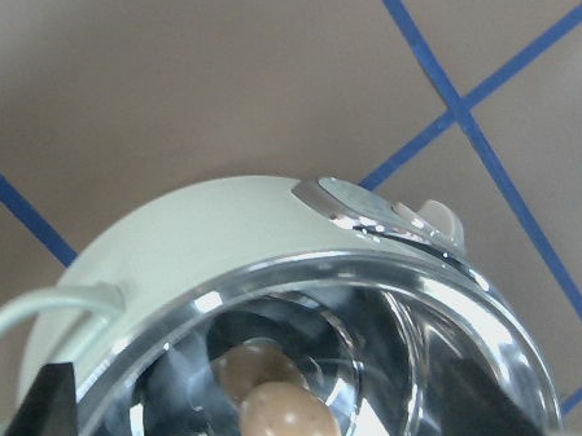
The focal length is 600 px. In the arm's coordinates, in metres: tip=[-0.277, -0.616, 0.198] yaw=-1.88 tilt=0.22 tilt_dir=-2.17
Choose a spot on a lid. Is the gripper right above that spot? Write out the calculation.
Lid: pixel (305, 359)
Going straight down, the gripper lands at: (197, 277)
Error right in the image ≈ 0.074 m
Error up in the image ≈ -0.080 m
Image right, in the arm's axes = (cos(yaw), sin(yaw)) = (cos(-1.88), sin(-1.88)) = (-0.304, -0.953)
Image up, in the arm's axes = (-sin(yaw), cos(yaw)) = (0.953, -0.304)
Move = error right × image right + error up × image up = 0.074 × (-0.304, -0.953) + (-0.080) × (0.953, -0.304) = (-0.099, -0.046) m
Target = tip + move = (-0.277, -0.616) + (-0.099, -0.046) = (-0.376, -0.662) m
Distance to move = √((-0.099)² + (-0.046)²) = 0.109 m
Lined up (within 0.02 m)? 0.109 ≥ 0.02, so no
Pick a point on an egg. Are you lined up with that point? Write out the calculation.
Egg: pixel (288, 426)
Going straight down, the gripper lands at: (197, 277)
Error right in the image ≈ 0.046 m
Error up in the image ≈ -0.085 m
Image right, in the arm's axes = (cos(yaw), sin(yaw)) = (cos(-1.88), sin(-1.88)) = (-0.304, -0.953)
Image up, in the arm's axes = (-sin(yaw), cos(yaw)) = (0.953, -0.304)
Move = error right × image right + error up × image up = 0.046 × (-0.304, -0.953) + (-0.085) × (0.953, -0.304) = (-0.095, -0.018) m
Target = tip + move = (-0.277, -0.616) + (-0.095, -0.018) = (-0.372, -0.634) m
Distance to move = √((-0.095)² + (-0.018)²) = 0.097 m
Lined up (within 0.02 m)? 0.097 ≥ 0.02, so no
